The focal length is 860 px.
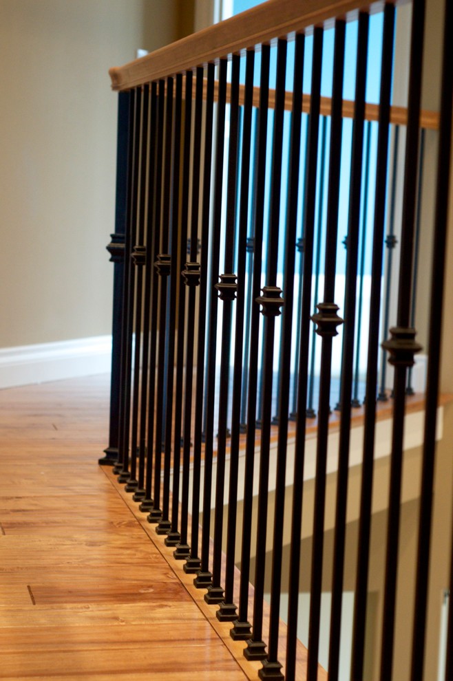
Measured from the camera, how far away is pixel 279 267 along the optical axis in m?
4.76

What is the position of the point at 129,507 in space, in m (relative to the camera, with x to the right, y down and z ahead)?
(-0.26, 0.44, 2.28)

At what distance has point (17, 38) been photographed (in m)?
3.63

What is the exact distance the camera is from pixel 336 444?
344cm

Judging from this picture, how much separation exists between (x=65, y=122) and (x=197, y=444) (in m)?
2.49

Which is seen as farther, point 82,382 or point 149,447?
point 82,382

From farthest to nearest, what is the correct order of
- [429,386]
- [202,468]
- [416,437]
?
[416,437] → [202,468] → [429,386]

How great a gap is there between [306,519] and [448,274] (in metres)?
1.42

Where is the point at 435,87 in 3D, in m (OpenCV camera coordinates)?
(1.03, -1.25, 4.23)

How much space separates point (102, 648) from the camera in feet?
4.97

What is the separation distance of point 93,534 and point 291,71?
2975 millimetres

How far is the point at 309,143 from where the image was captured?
1372mm

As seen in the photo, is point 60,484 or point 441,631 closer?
point 60,484

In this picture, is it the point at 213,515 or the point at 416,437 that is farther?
the point at 416,437

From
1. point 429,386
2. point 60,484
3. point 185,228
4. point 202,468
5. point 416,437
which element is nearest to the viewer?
point 429,386

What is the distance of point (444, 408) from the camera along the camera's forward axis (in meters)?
4.07

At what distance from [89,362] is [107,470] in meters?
1.68

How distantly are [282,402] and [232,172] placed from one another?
52 cm

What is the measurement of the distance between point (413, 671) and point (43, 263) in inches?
123

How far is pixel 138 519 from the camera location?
219cm

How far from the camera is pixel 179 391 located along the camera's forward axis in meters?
2.02

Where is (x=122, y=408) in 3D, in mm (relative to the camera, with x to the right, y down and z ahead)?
(-305, 201, 2518)

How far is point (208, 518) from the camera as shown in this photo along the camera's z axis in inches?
72.7
